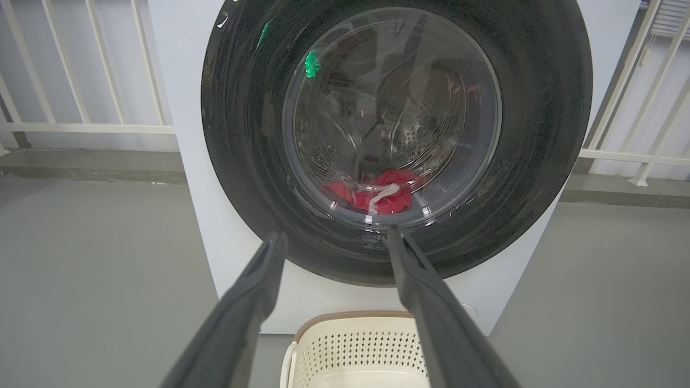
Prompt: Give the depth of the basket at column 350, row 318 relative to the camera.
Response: Approx. 47.2 cm

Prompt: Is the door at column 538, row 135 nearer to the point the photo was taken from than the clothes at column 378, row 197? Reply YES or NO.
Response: YES

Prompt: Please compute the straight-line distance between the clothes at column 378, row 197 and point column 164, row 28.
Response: Approx. 35.9 cm

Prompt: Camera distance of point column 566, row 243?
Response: Approx. 89.9 cm

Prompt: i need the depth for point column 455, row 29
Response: Approx. 28.5 cm

